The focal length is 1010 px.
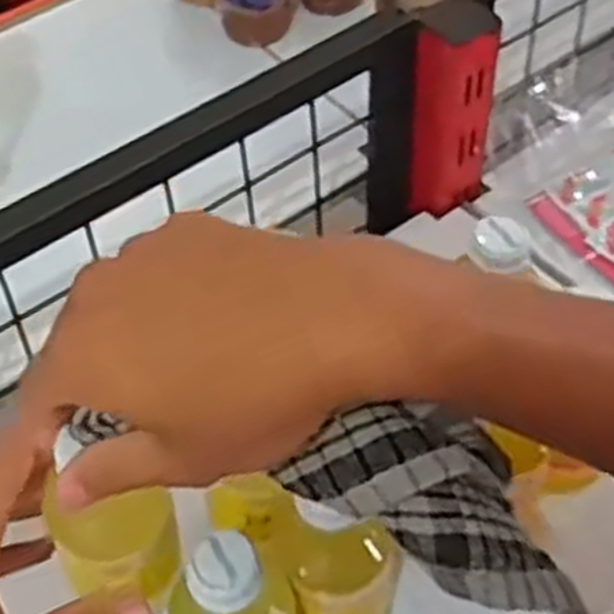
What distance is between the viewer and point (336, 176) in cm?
70.0

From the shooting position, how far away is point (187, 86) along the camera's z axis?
0.756 m

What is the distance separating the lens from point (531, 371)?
30.9 centimetres

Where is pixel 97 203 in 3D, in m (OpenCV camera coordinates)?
(-0.107, -0.053, 0.509)

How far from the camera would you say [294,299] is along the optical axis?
29.6cm

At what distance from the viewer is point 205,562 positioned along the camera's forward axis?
394 millimetres

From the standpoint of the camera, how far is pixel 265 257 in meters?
0.301

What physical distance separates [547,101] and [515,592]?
413 mm

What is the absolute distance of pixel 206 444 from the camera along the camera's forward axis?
32.4 centimetres

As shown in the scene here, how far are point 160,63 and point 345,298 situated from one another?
525mm

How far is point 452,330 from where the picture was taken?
304 mm

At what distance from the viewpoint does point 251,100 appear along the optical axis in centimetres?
53.0

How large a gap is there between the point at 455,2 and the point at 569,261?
171 millimetres

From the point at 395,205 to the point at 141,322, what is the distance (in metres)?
0.388

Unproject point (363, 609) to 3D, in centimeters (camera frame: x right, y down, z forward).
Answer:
(2.3, 13.3, 48.5)

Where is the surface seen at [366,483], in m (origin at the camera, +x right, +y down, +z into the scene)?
(0.018, 0.055, 0.342)
